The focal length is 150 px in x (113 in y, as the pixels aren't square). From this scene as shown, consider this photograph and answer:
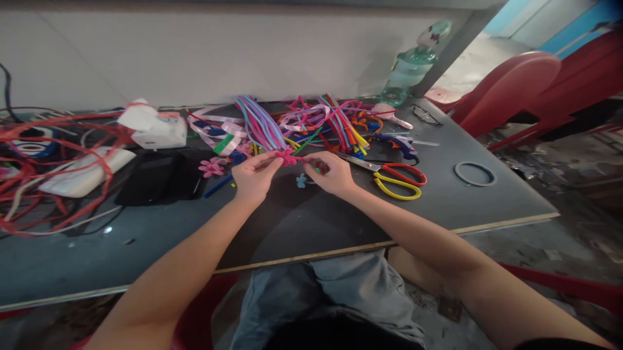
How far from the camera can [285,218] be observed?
289mm

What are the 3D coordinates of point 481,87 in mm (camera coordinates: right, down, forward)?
(565, -390, 494)

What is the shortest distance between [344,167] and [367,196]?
0.08m

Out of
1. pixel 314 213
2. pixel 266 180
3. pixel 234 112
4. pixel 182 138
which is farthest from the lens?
pixel 234 112

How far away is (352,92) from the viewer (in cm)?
53.7

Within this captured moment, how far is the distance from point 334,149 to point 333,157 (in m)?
0.13

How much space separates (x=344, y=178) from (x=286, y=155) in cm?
11.7

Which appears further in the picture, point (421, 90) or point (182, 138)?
point (421, 90)

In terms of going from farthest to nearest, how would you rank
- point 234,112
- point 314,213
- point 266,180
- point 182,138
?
point 234,112
point 182,138
point 314,213
point 266,180

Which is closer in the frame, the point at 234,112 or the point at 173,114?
the point at 173,114

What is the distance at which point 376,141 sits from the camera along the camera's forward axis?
0.42 metres

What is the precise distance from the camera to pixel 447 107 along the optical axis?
1045 millimetres

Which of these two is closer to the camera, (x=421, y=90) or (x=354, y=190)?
(x=354, y=190)

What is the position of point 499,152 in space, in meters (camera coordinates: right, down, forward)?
(1.893, -0.324, 1.502)

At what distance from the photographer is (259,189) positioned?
25.5cm

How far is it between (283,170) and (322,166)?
0.307ft

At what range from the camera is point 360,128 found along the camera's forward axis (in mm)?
471

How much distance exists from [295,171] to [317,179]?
8.9 centimetres

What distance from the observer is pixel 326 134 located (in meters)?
0.43

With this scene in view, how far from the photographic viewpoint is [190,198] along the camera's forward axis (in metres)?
0.31

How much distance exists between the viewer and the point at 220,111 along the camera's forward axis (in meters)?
0.55

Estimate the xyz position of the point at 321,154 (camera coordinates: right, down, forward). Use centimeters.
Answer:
(2.4, -5.5, 27.9)

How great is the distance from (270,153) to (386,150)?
0.31 m
